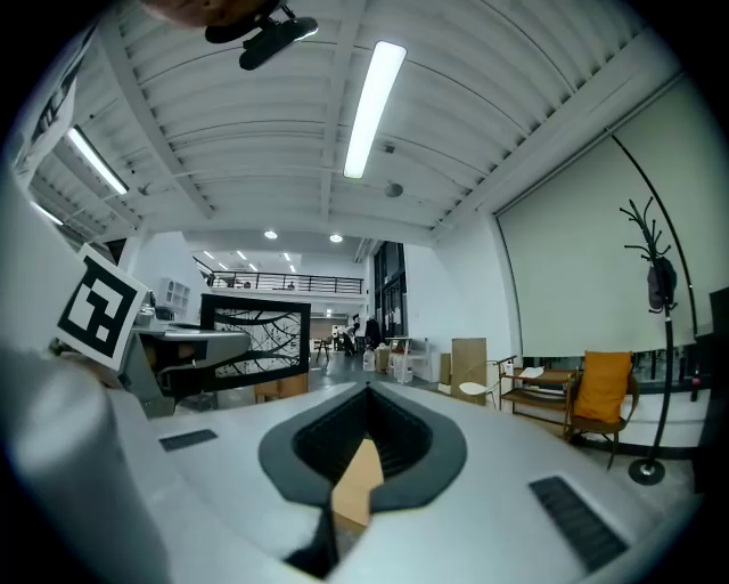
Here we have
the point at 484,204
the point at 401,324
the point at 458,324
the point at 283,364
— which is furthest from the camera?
the point at 401,324

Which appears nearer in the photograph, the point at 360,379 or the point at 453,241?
the point at 453,241

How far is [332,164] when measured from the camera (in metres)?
1.490

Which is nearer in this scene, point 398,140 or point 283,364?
point 283,364

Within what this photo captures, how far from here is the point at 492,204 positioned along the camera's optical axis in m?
1.839

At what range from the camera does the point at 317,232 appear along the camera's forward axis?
2.606 metres

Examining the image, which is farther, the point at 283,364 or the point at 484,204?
the point at 484,204

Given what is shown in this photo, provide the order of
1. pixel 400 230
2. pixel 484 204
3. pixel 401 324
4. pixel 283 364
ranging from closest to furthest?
pixel 283 364, pixel 484 204, pixel 400 230, pixel 401 324

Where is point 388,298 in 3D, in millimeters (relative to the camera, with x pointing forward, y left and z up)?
(5704, -698, -32)

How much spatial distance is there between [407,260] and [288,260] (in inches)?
152.01

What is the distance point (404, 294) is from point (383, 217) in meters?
2.640

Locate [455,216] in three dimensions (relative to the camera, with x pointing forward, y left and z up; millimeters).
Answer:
(2343, -1340, 1253)

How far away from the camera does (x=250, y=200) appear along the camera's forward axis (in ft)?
6.635

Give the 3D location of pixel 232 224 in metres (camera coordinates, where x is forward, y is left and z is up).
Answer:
(2.202, 2.155, 1.168)

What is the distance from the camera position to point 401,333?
4.857 metres

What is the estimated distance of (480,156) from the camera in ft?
4.689

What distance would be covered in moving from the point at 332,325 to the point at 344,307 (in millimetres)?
709

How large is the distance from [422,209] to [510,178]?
51.70 inches

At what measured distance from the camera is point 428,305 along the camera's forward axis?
10.486ft

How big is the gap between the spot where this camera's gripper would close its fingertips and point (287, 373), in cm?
17.9

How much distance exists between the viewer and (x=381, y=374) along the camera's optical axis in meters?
3.317

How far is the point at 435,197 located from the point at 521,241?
4.213 ft

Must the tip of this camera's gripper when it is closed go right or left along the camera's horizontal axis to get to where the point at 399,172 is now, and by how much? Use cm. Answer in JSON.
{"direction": "right", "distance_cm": 38.2}

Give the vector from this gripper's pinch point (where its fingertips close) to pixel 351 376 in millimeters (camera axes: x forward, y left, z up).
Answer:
(3045, 318, -1491)

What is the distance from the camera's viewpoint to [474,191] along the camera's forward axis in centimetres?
191.5

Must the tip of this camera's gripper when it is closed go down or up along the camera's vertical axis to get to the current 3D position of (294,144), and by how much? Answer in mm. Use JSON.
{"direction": "up", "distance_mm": 1617}

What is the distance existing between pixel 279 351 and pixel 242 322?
7.1cm
